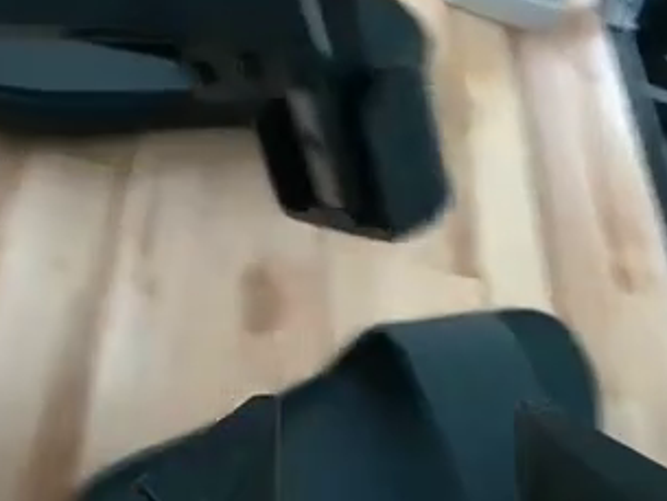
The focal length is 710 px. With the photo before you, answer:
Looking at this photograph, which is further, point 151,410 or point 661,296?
point 661,296

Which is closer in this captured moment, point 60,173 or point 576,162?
point 60,173

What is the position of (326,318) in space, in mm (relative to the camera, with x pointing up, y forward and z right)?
(-32, 325, -3)

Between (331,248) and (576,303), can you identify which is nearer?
(331,248)

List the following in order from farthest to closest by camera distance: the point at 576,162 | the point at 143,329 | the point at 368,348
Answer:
the point at 576,162 > the point at 143,329 > the point at 368,348

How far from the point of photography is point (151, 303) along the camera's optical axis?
0.300 meters

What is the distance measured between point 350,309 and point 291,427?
3.41 inches

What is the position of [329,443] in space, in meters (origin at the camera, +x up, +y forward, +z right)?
(-0.072, 0.260, -0.002)

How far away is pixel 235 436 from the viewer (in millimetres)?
88

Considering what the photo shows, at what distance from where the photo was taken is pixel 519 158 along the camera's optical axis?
437mm

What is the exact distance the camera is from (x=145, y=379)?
0.922 ft

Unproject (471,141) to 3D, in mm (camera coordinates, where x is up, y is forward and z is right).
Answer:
(65, 431, 83)

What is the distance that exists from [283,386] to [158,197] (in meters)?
0.106

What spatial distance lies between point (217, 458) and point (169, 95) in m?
0.276

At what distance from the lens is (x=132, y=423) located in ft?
0.884

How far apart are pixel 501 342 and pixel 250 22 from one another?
6.66 inches

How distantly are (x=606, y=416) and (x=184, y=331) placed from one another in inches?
8.38

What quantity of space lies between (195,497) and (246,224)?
0.895 feet

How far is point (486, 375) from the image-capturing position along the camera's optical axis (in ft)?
0.859

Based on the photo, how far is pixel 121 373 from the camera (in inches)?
10.99

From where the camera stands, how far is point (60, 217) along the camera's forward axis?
309mm

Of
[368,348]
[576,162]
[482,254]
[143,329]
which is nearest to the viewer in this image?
[368,348]

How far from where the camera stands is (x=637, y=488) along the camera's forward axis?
0.236ft
